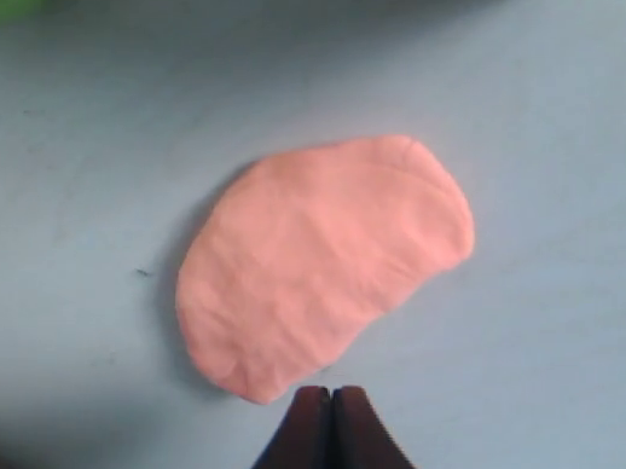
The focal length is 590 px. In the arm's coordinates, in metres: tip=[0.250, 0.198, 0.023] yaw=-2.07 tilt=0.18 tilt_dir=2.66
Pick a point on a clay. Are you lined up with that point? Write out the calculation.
Clay: pixel (325, 235)
Going straight down, the gripper lands at: (331, 353)
Offset right in the image ~ -0.003 m
Offset up in the image ~ 0.030 m
Image right, in the arm's axes = (cos(yaw), sin(yaw)) = (cos(-2.07), sin(-2.07)) = (-0.479, -0.878)
Image up, in the arm's axes = (-sin(yaw), cos(yaw)) = (0.878, -0.479)
Move = offset right * image right + offset up * image up = -0.003 * (-0.479, -0.878) + 0.030 * (0.878, -0.479) = (0.028, -0.012) m
New position = tip + move = (0.250, 0.198) + (0.028, -0.012) = (0.278, 0.186) m
Distance to move = sqrt(0.028**2 + (-0.012)**2) = 0.030 m
Lined up (within 0.02 m)? 0.030 >= 0.02, so no
